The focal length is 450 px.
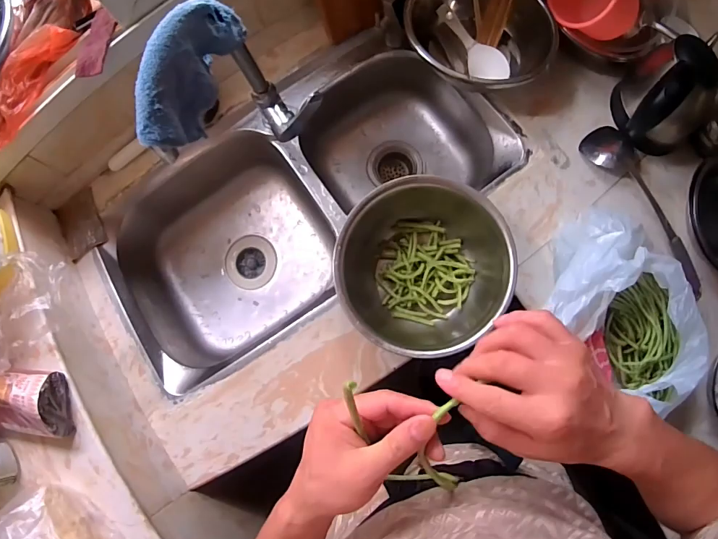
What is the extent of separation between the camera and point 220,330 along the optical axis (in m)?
0.83

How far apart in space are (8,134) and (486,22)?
0.78 meters

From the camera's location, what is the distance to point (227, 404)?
24.88 inches

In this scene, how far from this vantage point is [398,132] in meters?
0.83

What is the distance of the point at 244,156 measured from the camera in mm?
793

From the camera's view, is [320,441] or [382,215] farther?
[382,215]

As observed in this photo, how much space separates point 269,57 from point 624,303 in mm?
702

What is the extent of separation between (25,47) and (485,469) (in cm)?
81.1

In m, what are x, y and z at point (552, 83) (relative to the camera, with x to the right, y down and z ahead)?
(0.321, -0.297, 0.633)

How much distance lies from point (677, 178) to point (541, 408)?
561mm

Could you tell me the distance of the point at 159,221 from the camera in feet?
2.63

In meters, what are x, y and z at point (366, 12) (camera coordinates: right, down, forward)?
(0.014, -0.409, 0.627)

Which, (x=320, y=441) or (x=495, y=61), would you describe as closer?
(x=320, y=441)

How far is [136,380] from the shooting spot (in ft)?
2.14

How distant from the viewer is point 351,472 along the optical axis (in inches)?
10.49

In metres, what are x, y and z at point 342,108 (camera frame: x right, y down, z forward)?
(-0.030, -0.307, 0.815)

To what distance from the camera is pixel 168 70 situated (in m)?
0.36

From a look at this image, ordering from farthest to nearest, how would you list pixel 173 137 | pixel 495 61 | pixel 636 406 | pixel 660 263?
pixel 495 61, pixel 660 263, pixel 173 137, pixel 636 406

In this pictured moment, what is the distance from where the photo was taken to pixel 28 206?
0.65m

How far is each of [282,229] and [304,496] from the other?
628 mm

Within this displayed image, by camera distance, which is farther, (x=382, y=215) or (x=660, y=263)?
(x=382, y=215)

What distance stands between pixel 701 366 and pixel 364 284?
468 millimetres

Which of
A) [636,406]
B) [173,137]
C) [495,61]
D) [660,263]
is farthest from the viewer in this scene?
[495,61]
